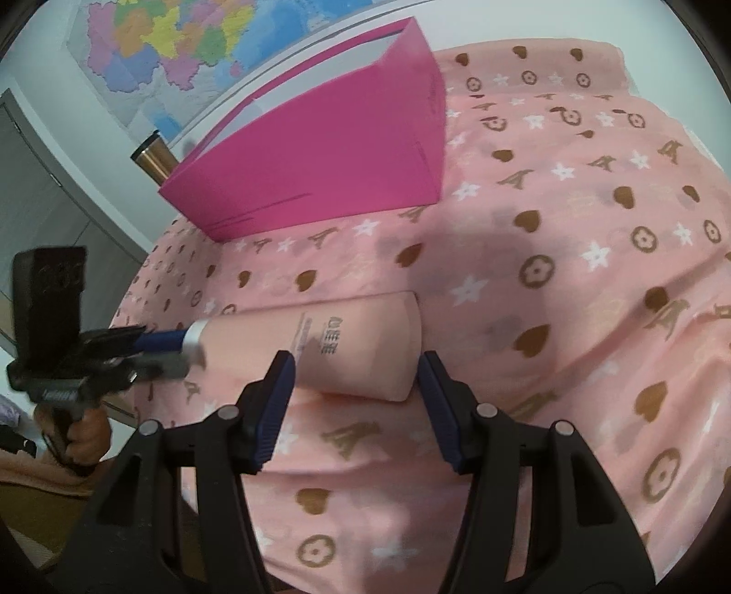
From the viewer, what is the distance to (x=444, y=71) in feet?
0.894

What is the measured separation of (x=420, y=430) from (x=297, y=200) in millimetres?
193

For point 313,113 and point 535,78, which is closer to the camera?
point 313,113

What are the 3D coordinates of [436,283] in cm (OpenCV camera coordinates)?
(4.5, -0.3, 15.3)

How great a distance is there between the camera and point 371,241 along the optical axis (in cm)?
19.7

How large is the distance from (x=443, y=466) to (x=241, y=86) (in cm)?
59.6

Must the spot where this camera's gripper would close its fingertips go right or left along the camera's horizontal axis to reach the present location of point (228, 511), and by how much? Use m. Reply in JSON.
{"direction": "left", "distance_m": 0.029}

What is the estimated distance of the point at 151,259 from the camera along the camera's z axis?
47.2 cm

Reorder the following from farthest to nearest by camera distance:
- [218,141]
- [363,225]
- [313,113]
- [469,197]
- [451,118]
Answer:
1. [218,141]
2. [451,118]
3. [363,225]
4. [469,197]
5. [313,113]

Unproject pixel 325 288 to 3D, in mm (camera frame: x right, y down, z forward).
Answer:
(-21, -1, 192)

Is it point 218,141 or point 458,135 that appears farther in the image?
point 218,141

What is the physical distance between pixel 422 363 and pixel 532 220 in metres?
0.113

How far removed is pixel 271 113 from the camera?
0.150 metres

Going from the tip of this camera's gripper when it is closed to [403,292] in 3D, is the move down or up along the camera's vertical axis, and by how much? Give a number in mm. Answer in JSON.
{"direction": "up", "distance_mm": 35}

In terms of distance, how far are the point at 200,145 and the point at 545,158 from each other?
39.8 centimetres

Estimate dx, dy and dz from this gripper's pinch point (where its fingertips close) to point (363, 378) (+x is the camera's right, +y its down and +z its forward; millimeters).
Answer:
(3, 5, -3)

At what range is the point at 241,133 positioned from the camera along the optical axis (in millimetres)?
168

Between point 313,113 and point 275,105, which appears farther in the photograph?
point 275,105

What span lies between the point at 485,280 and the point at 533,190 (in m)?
0.078

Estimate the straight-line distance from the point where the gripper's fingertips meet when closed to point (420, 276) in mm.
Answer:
65

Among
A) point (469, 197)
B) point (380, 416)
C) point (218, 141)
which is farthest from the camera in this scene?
point (218, 141)

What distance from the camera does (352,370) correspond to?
0.428ft

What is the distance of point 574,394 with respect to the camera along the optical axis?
0.087 metres

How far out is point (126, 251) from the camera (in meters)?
1.104

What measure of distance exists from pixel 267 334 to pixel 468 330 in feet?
0.378

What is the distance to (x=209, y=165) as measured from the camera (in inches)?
8.07

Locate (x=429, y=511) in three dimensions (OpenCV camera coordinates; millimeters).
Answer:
(29, 86, 81)
